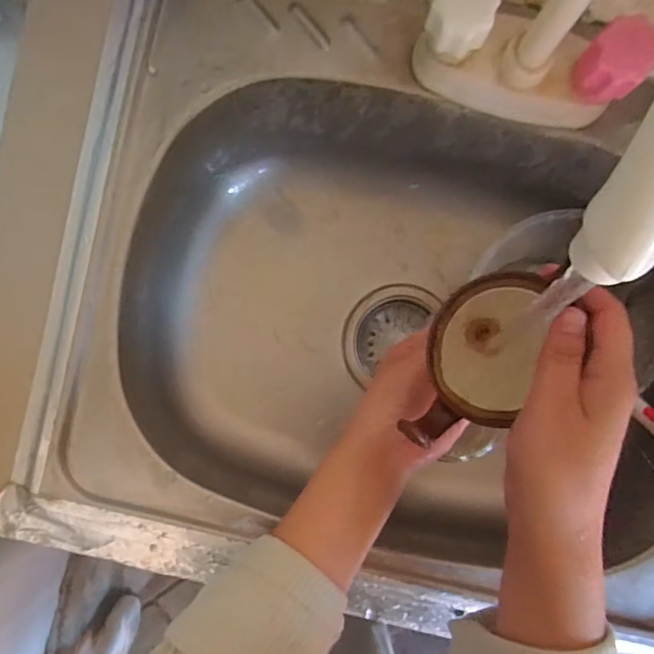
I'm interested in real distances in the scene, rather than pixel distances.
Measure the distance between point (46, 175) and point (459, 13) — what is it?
304mm

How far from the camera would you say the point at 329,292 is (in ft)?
1.66

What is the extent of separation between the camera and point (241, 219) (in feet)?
1.61

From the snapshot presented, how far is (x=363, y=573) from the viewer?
34.6 centimetres

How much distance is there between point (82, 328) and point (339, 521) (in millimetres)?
227

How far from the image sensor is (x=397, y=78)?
407mm

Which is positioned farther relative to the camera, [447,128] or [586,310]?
[447,128]

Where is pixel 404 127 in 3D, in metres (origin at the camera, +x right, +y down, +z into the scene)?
(0.059, -0.145, 0.442)

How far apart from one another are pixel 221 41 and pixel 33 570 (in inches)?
26.36

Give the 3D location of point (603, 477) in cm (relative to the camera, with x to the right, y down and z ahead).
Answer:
(12.7, 7.1, 23.2)

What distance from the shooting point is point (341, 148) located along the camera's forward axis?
1.582ft

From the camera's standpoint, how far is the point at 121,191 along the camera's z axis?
380mm

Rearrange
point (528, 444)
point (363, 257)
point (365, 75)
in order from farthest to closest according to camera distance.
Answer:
point (363, 257)
point (365, 75)
point (528, 444)

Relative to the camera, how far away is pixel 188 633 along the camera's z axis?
255 mm

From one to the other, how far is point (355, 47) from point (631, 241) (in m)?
0.29

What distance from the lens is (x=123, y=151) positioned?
1.254ft

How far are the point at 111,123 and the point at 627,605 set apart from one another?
507mm

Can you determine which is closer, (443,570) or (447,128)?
(443,570)

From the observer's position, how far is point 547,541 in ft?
0.76

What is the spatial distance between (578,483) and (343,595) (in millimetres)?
142

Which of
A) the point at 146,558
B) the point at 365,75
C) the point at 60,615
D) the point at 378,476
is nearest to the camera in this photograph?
the point at 378,476

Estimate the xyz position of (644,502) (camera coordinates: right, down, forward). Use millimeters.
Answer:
(258, 147, 407)

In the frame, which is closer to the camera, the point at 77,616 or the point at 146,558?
the point at 146,558
